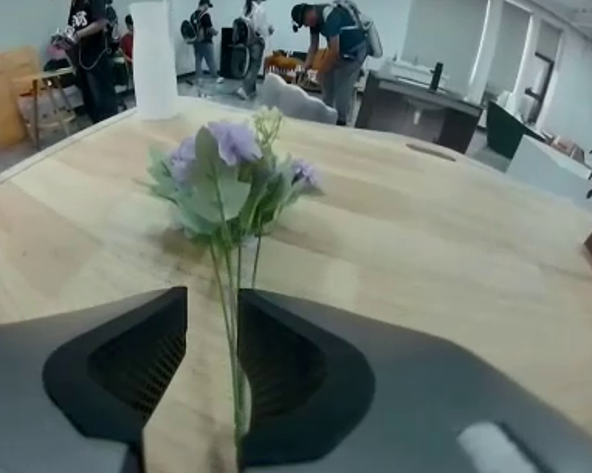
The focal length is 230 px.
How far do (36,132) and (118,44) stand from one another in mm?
1213

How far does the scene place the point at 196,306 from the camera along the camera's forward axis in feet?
0.56

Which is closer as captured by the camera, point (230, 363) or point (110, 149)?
point (230, 363)

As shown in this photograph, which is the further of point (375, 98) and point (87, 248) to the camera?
point (375, 98)

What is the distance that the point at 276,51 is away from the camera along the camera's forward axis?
11.920 ft

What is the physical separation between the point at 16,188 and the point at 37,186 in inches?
1.56

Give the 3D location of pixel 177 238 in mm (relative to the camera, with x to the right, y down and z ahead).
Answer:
(-111, 5, 206)

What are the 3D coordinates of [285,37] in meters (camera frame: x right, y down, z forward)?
(0.067, -3.604, 3.451)

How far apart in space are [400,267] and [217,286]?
177mm

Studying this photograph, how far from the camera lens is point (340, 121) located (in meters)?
2.34

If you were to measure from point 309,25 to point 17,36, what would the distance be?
3.27 m

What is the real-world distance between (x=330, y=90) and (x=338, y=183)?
7.350ft

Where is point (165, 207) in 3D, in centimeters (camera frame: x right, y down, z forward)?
(-14.1, -2.8, 22.8)

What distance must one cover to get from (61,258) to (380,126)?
1.89 meters

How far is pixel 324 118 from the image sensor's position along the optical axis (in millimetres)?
1988

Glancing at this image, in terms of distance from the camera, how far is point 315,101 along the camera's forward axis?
1847 millimetres

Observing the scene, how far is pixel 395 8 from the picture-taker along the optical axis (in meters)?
2.89

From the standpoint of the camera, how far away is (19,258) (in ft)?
0.42

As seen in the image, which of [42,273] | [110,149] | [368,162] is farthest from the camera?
[368,162]

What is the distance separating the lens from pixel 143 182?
24.6 cm

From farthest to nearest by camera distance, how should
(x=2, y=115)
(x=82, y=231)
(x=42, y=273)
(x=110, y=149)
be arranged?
(x=2, y=115), (x=110, y=149), (x=82, y=231), (x=42, y=273)

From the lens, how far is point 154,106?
355 millimetres

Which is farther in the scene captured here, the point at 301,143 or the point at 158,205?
the point at 301,143
